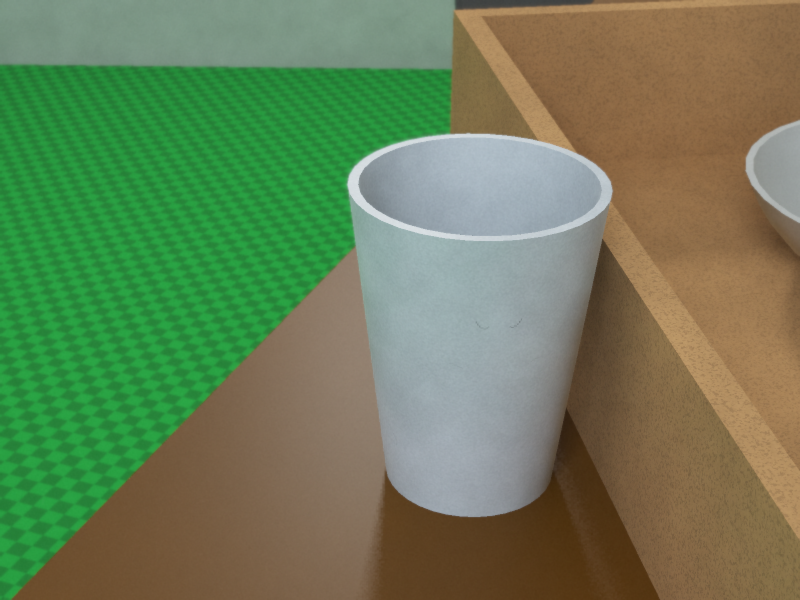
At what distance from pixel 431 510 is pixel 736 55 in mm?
314

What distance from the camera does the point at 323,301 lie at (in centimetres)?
55.3

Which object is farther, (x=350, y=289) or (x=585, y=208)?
(x=350, y=289)

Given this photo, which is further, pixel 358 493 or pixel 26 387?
pixel 26 387

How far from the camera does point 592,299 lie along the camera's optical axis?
44.7 centimetres

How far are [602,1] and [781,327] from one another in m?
0.420

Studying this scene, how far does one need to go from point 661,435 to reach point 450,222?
0.334ft

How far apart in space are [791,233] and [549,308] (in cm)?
16.9

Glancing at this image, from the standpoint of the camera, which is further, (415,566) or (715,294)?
(715,294)

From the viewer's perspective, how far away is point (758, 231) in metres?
0.604

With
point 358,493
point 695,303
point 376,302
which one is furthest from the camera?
point 695,303

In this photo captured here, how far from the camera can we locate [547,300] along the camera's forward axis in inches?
15.51

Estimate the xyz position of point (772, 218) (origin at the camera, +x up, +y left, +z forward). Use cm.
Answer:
(3.1, -13.9, 53.8)

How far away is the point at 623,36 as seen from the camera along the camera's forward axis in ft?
2.100

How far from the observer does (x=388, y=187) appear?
1.421 feet

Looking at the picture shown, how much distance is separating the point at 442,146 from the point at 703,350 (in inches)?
4.37

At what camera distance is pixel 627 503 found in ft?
1.396

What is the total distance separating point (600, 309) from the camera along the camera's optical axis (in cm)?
43.9

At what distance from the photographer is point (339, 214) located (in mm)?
2313

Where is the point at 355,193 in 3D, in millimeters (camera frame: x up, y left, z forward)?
(30, 12, 403)

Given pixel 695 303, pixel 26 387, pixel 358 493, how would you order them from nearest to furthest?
pixel 358 493, pixel 695 303, pixel 26 387

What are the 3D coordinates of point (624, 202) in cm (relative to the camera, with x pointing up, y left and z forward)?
(4.3, -9.8, 62.8)

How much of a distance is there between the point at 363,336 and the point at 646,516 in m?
0.155
